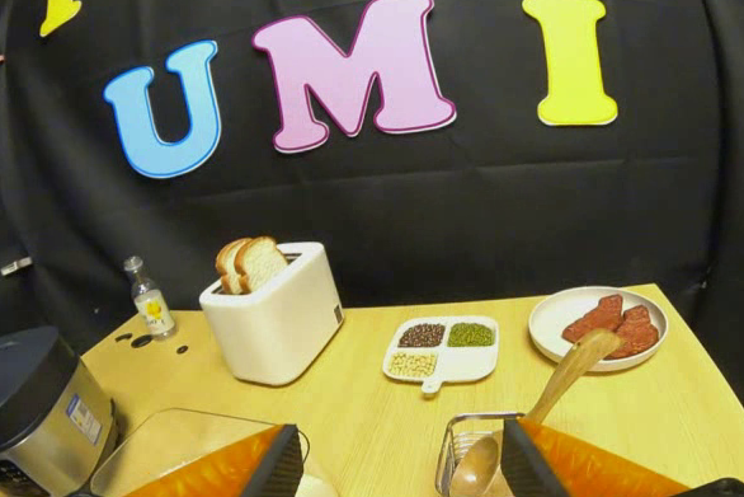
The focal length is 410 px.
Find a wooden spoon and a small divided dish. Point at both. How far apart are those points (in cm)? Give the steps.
Wooden spoon: pixel (475, 479), depth ≈ 27.0 cm
Small divided dish: pixel (429, 362), depth ≈ 52.8 cm
Gap in the image plane ≈ 3.8 cm
Depth gap = 52.8 - 27.0 = 25.8 cm
Total distance = sqrt(gap in the image plane^2 + depth gap^2) = sqrt(3.8^2 + 25.8^2) = 26.1 cm
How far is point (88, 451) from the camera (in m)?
0.32
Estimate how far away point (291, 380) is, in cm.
55.1
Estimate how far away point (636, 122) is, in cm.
66.5
